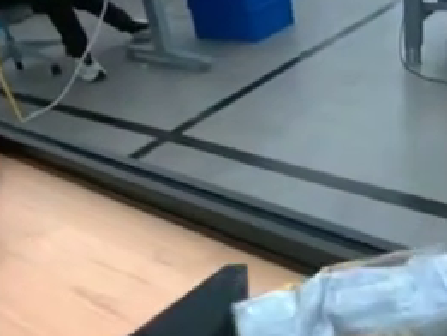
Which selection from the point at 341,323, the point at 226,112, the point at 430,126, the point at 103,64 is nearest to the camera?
the point at 341,323

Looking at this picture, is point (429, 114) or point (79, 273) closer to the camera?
point (79, 273)

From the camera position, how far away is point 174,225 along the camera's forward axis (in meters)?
0.311

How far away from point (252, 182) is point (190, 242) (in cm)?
169.4

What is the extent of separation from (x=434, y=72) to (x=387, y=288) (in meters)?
2.635

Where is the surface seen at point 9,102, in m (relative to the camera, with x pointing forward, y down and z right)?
(3.100, -0.349, -1.132)

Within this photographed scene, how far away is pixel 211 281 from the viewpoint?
96 millimetres

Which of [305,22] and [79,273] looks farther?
[305,22]

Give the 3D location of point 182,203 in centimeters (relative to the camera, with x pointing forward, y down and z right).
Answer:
(30.2, 1.9, -2.1)

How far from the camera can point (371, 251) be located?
234 millimetres

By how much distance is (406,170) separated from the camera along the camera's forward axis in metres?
1.862

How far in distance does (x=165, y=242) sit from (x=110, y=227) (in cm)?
4.1

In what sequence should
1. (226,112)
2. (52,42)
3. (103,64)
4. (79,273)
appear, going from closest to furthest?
1. (79,273)
2. (226,112)
3. (103,64)
4. (52,42)

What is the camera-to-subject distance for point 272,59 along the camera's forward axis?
2970 millimetres

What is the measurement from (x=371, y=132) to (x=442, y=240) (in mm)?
696

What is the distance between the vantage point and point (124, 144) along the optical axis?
2.425 m

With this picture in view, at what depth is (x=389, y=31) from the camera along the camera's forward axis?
305.3 cm

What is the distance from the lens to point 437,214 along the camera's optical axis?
5.340 ft

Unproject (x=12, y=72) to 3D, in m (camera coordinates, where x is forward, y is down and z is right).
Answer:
(3.522, -0.573, -1.264)

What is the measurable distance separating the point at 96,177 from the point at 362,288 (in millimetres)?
291

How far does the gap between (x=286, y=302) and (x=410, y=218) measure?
5.475ft

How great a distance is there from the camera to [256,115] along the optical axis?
8.009 ft

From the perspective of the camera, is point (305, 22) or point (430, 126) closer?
point (430, 126)
